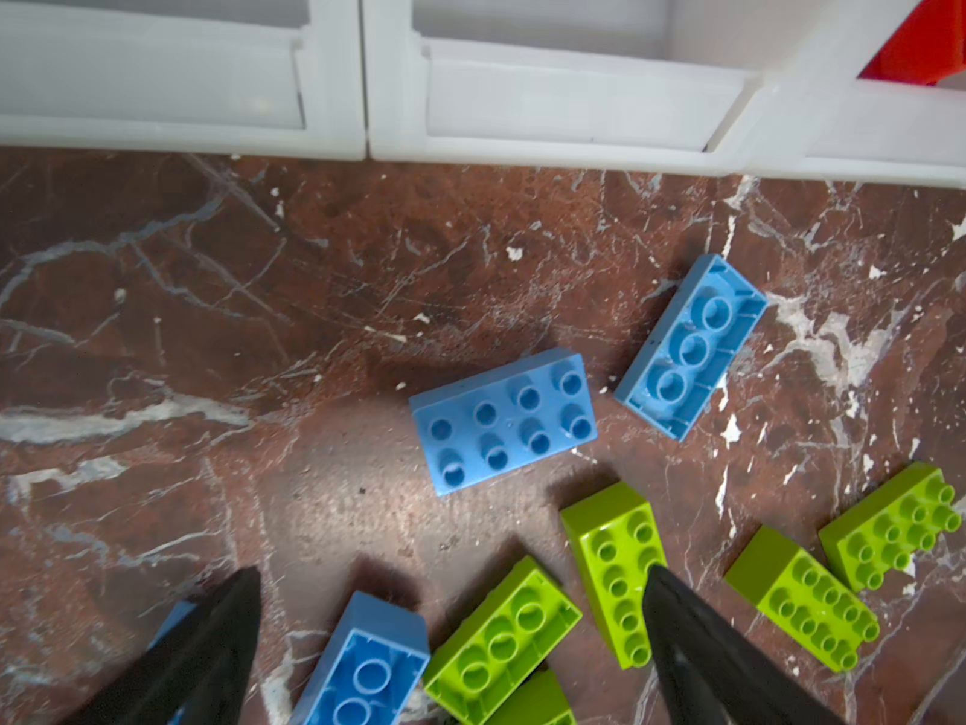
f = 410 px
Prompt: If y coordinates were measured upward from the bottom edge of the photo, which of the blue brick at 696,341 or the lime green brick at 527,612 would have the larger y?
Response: the blue brick

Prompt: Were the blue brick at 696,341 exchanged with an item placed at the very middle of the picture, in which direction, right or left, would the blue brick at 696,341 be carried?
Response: left

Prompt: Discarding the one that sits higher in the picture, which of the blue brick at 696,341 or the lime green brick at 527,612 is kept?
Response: the lime green brick

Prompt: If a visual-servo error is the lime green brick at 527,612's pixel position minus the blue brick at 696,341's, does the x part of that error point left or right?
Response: left

